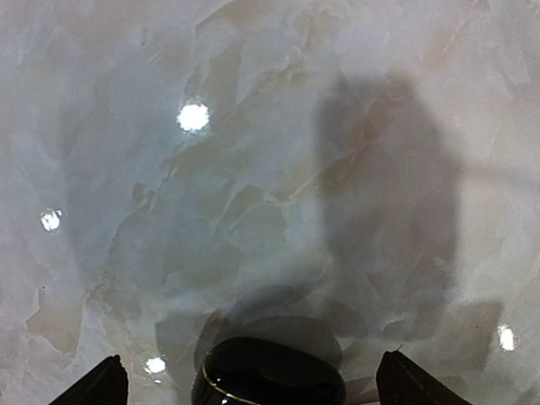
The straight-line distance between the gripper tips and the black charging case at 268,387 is 0.6 centimeters.
